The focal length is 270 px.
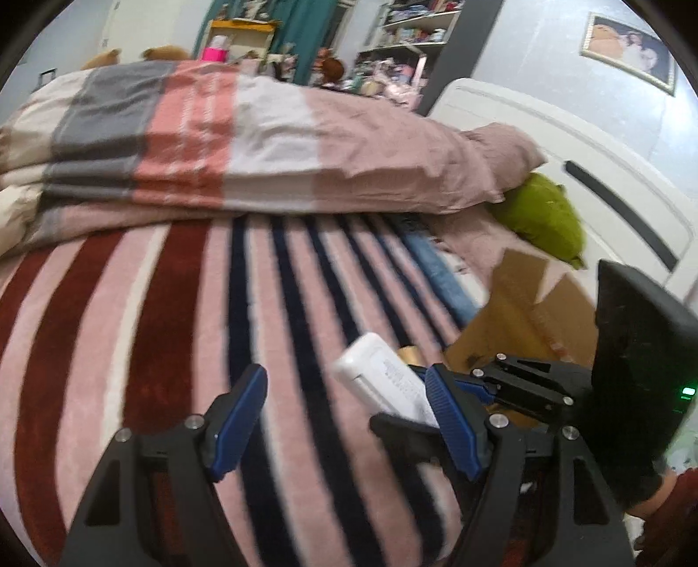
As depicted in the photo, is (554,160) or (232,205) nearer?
(232,205)

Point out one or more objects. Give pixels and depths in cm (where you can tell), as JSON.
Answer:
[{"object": "folded quilt", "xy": [269, 143], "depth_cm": 40.7}, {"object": "cardboard box", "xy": [531, 306]}, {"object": "green cushion", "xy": [546, 218], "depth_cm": 58.8}, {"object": "case", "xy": [383, 379], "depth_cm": 15.5}]

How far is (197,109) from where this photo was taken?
353 millimetres

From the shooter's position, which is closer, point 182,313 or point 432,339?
point 182,313

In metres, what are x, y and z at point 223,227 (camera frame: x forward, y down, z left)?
(0.410, -0.095, 0.210)

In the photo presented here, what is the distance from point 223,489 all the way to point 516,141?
0.86 m

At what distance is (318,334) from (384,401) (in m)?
0.17

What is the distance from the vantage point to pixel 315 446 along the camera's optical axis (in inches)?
8.24

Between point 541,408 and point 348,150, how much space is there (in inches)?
19.36

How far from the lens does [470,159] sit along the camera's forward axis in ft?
1.76

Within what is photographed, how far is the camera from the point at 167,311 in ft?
0.83

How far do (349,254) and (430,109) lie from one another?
133.5 centimetres

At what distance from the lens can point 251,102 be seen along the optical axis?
39.8 centimetres

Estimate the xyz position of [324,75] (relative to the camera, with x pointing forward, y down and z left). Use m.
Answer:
(1.790, -1.777, 0.200)

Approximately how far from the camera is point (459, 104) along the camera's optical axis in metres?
1.10

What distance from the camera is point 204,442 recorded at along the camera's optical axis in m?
0.07

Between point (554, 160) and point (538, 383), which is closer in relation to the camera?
point (538, 383)

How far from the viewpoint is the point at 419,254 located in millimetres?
557
